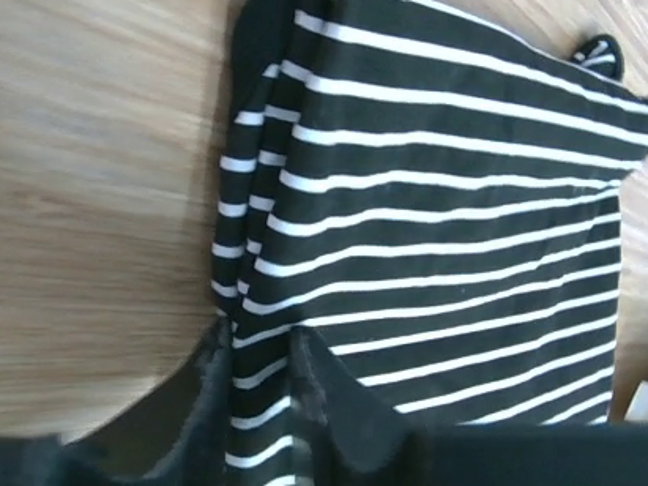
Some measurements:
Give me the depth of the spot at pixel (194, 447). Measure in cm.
7.6 cm
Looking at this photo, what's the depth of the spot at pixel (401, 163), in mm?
158 mm
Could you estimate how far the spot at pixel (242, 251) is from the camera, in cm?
14.0 cm
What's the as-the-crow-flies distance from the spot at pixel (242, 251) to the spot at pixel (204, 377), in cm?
4.2 cm
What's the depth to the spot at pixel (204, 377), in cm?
10.3 cm
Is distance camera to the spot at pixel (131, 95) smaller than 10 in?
yes
